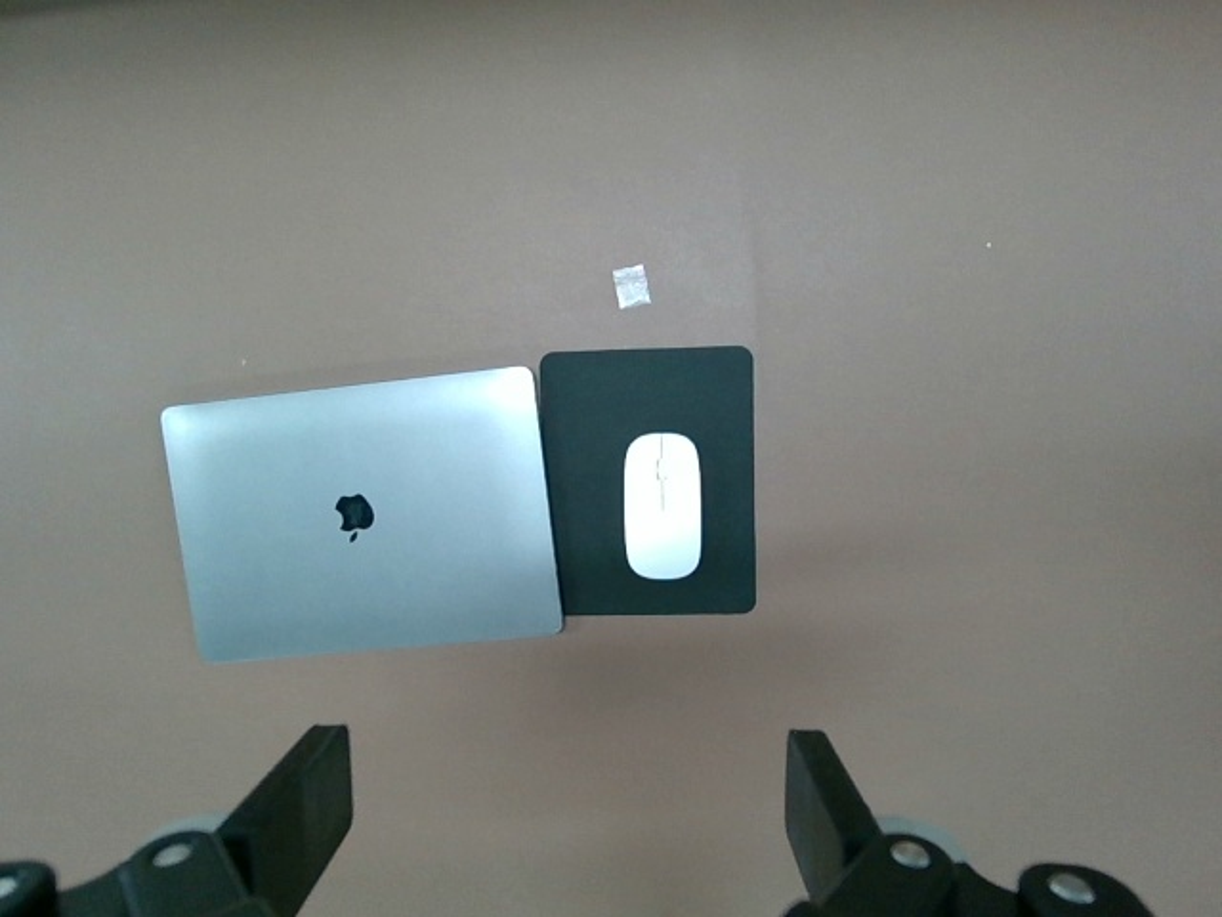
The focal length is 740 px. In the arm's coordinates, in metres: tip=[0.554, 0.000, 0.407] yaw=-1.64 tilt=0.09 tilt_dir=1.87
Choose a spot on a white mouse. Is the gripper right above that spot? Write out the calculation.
White mouse: pixel (659, 459)
Where the gripper would land: (647, 485)
Offset right in the picture ~ 0.010 m
Offset up in the picture ~ 0.019 m
Picture right, in the arm's axes = (cos(yaw), sin(yaw)) = (cos(-1.64), sin(-1.64)) = (-0.069, -0.998)
Picture up, in the arm's axes = (-sin(yaw), cos(yaw)) = (0.998, -0.069)
Move = offset right * picture right + offset up * picture up = 0.010 * (-0.069, -0.998) + 0.019 * (0.998, -0.069) = (0.018, -0.011) m
Target = tip + move = (0.554, 0.000) + (0.018, -0.011) = (0.572, -0.011) m
Distance to move = sqrt(0.018**2 + (-0.011)**2) = 0.021 m
Lined up (within 0.02 m)? 0.021 >= 0.02, so no
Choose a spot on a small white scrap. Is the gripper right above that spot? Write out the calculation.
Small white scrap: pixel (631, 277)
Where the gripper would land: (647, 485)
Offset right in the picture ~ -0.010 m
Offset up in the picture ~ 0.156 m
Picture right, in the arm's axes = (cos(yaw), sin(yaw)) = (cos(-1.64), sin(-1.64)) = (-0.069, -0.998)
Picture up, in the arm's axes = (-sin(yaw), cos(yaw)) = (0.998, -0.069)
Move = offset right * picture right + offset up * picture up = -0.010 * (-0.069, -0.998) + 0.156 * (0.998, -0.069) = (0.156, -0.001) m
Target = tip + move = (0.554, 0.000) + (0.156, -0.001) = (0.710, -0.001) m
Distance to move = sqrt(0.156**2 + (-0.001)**2) = 0.156 m
Lined up (within 0.02 m)? 0.156 >= 0.02, so no
